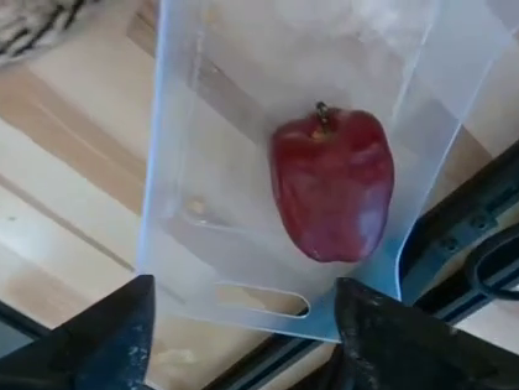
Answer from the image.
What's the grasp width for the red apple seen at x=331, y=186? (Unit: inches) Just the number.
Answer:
2.5
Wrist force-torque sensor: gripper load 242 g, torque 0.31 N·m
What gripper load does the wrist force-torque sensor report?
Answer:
The sensor reports a gripper load of 242 g.
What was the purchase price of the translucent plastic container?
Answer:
The photo cannot show that.
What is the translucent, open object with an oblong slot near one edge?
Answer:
A plastic bin or tray
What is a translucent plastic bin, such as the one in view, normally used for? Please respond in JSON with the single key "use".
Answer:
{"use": "holding or storing items"}
